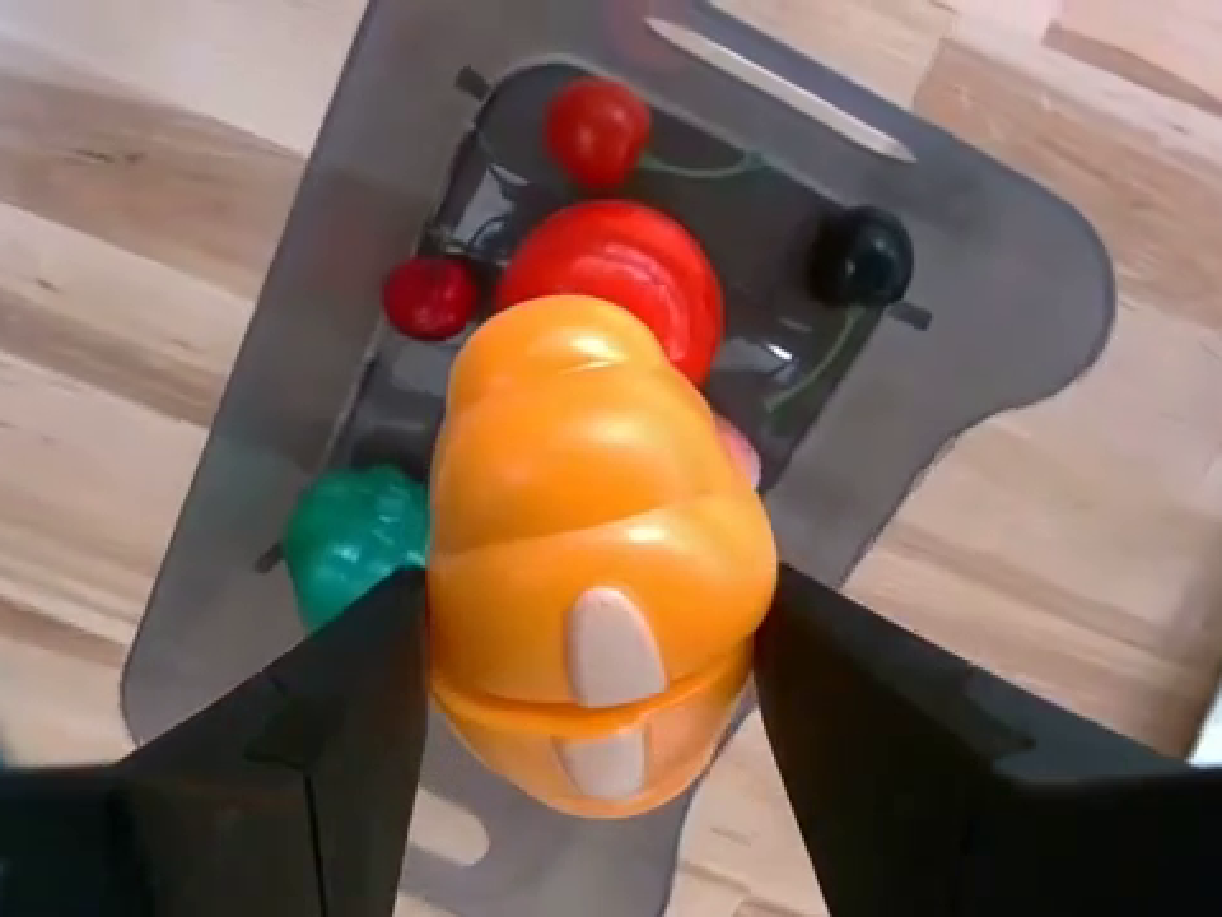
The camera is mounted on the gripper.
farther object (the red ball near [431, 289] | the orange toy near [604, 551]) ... The red ball.
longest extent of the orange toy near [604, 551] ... 6.2 cm.
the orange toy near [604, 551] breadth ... 4.0 cm.
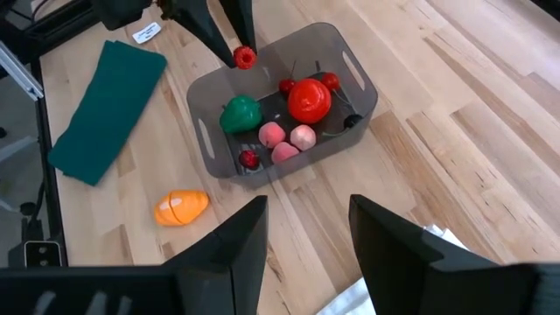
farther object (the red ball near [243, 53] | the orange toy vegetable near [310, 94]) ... The orange toy vegetable.
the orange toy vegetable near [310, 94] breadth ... 5.4 cm.
